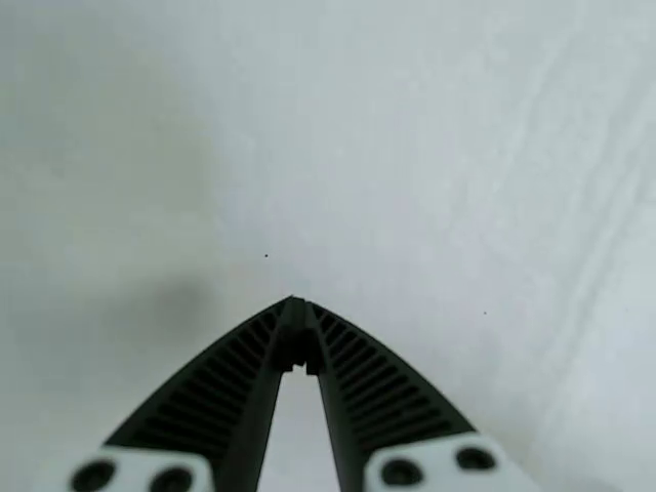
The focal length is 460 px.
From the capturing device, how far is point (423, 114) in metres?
0.147

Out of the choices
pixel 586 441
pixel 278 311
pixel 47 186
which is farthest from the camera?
pixel 586 441

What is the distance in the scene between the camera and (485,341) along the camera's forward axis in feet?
0.588

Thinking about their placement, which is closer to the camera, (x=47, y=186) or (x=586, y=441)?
(x=47, y=186)

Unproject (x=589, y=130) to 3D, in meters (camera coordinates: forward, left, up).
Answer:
(0.148, -0.083, 0.037)

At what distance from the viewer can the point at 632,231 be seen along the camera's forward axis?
0.527 feet

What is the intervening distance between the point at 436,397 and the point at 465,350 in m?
0.096

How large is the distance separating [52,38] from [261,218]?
0.083 meters

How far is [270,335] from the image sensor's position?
113mm

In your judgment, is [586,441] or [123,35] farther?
[586,441]

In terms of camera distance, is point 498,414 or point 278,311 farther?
point 498,414

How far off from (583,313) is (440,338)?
53 mm

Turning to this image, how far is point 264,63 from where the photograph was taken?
5.58 inches

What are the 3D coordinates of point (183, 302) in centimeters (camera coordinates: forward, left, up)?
(17.5, 5.4, -2.2)

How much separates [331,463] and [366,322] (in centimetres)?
7.3

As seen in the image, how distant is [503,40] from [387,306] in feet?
0.315

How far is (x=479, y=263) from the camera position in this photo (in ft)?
0.546

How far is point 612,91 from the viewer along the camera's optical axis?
143mm

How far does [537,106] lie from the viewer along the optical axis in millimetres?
145

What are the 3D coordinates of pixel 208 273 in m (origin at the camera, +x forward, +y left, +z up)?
(0.170, 0.044, -0.010)

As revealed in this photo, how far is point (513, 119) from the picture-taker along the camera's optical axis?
147 mm

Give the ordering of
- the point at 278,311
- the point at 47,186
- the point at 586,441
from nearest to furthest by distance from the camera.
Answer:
the point at 278,311
the point at 47,186
the point at 586,441

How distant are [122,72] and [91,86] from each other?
0.44 inches
